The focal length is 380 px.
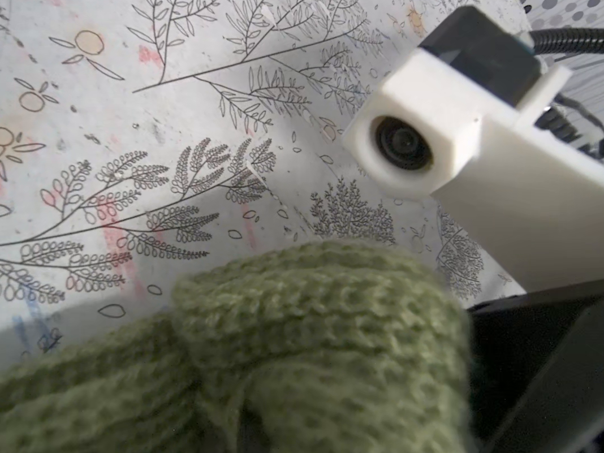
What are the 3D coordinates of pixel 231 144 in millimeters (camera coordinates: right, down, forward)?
(-27, -29, 139)

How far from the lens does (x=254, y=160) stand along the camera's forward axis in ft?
0.48

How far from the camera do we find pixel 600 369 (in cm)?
8.1

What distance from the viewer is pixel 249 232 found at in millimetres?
136

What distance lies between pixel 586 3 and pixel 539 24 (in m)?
0.05

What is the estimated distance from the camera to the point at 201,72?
0.447 ft

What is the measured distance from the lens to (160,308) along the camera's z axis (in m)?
0.11

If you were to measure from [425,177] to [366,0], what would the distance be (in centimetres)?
16.3

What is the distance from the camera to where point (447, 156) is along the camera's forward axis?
10.9 centimetres

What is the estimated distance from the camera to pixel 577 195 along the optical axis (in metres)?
0.11

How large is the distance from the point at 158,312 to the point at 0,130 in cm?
6.2

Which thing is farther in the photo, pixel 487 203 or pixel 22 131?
pixel 487 203

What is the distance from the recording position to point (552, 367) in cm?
8.8

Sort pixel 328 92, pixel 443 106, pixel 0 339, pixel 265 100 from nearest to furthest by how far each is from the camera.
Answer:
pixel 0 339 < pixel 443 106 < pixel 265 100 < pixel 328 92

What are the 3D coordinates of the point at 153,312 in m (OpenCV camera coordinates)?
(-0.043, 0.023, 0.105)

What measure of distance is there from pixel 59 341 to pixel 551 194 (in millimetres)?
129

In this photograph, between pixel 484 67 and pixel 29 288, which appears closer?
pixel 29 288
